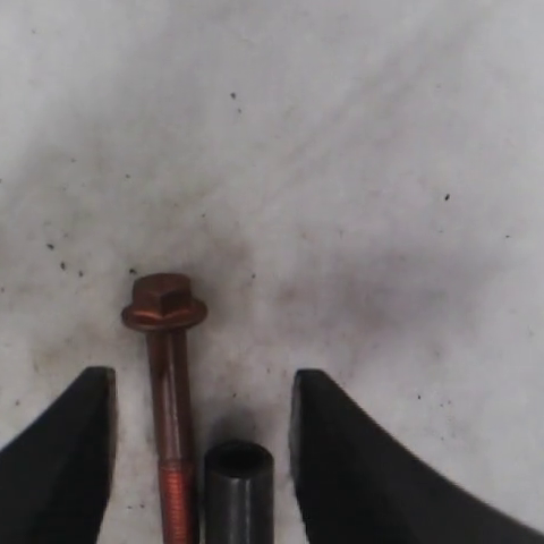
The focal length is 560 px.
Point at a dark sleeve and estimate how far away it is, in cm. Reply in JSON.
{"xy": [238, 493], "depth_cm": 14.2}
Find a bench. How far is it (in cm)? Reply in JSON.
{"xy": [363, 149], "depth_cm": 14.6}
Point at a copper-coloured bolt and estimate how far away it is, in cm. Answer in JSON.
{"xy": [171, 375], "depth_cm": 14.0}
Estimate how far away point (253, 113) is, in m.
0.140
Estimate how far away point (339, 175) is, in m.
0.146
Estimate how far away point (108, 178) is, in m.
0.138
